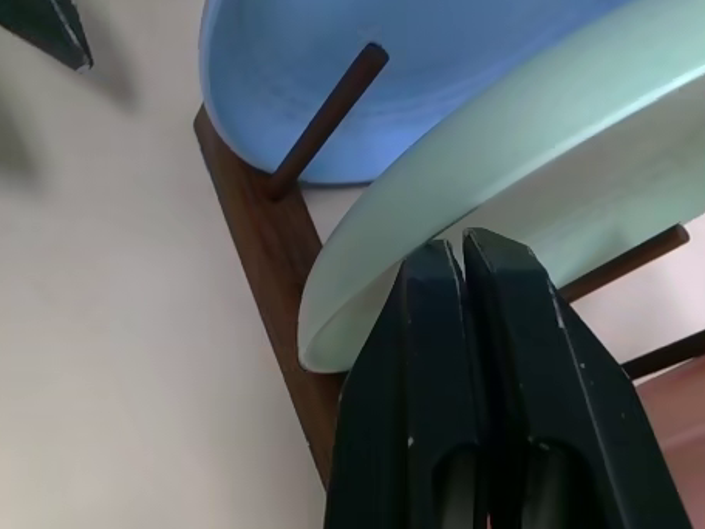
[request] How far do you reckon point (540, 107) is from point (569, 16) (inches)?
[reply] Approximately 6.1 inches.
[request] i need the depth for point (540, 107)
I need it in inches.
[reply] Approximately 3.5 inches.
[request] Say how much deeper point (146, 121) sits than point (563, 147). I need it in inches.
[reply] Approximately 6.5 inches.
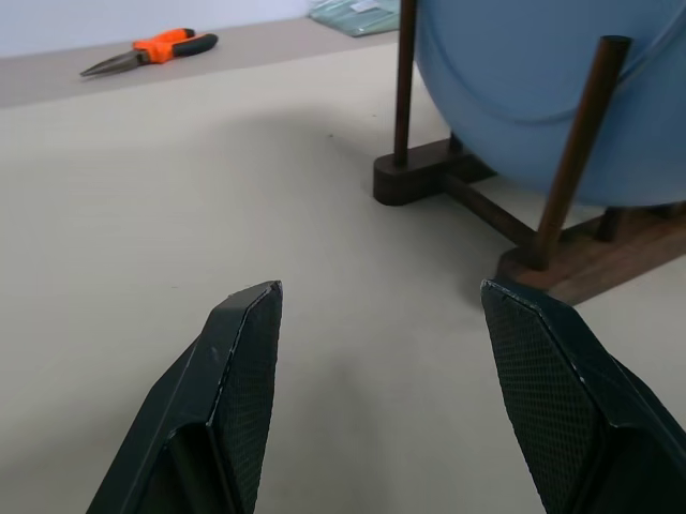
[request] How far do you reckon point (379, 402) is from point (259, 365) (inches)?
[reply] Approximately 2.4 inches.
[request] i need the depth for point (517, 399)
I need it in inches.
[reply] Approximately 3.3 inches.
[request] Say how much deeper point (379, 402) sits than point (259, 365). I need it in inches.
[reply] Approximately 1.9 inches.
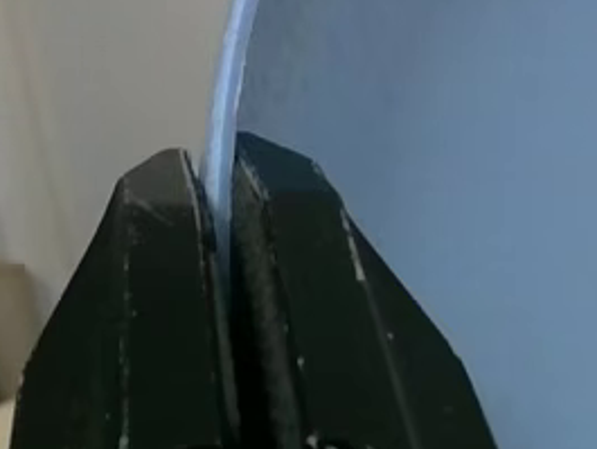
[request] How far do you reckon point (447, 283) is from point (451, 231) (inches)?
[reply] Approximately 0.3 inches.
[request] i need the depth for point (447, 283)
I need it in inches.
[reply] Approximately 5.2 inches.
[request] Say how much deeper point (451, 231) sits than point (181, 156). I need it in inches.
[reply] Approximately 2.0 inches.
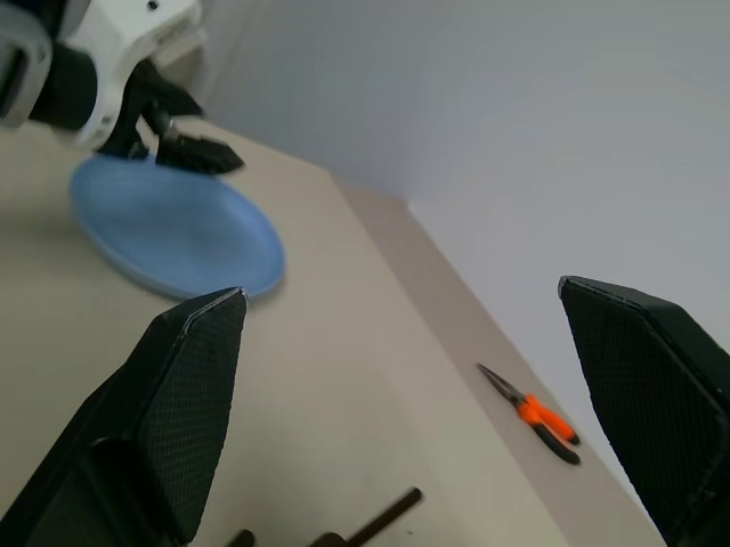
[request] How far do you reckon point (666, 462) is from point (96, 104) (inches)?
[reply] Approximately 11.5 inches.
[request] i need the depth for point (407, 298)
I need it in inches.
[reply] Approximately 23.6 inches.
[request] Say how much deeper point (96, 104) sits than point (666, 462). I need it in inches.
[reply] Approximately 7.1 inches.
